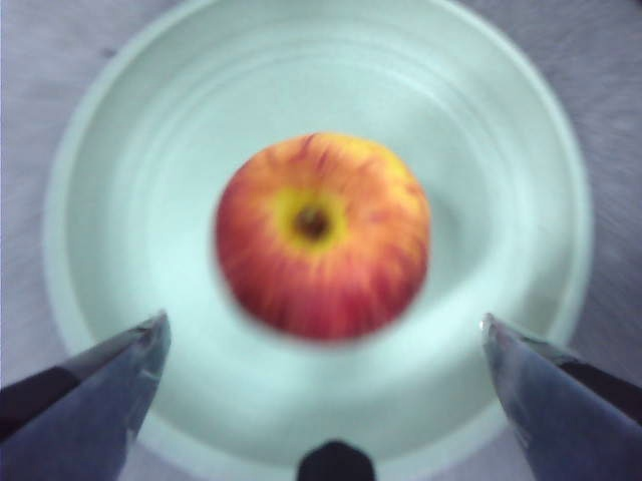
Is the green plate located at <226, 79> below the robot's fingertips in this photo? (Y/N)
N
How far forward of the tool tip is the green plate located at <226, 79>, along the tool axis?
10.3 centimetres
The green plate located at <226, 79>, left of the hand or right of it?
left
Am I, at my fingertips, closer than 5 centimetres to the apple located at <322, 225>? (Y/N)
Y
